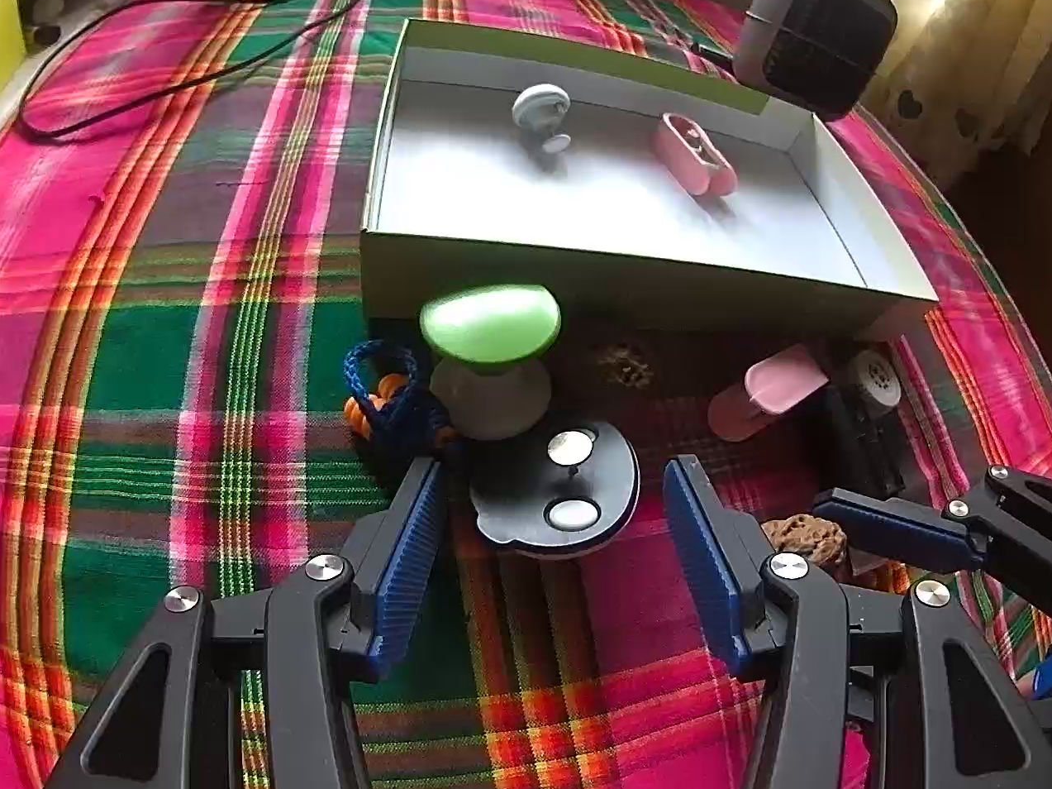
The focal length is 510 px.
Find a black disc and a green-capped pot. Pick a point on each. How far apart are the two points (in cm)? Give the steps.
Black disc: at (554, 490), depth ~ 11.2 cm
Green-capped pot: at (491, 354), depth ~ 11.2 cm
Gap across the image ~ 3.4 cm
Depth gap = 11.2 - 11.2 = 0.0 cm
Distance = sqrt(gap across the image**2 + depth gap**2) = sqrt(3.4**2 + 0.0**2) = 3.4 cm
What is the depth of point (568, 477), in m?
0.12
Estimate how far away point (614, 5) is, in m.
0.39
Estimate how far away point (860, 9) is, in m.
0.27
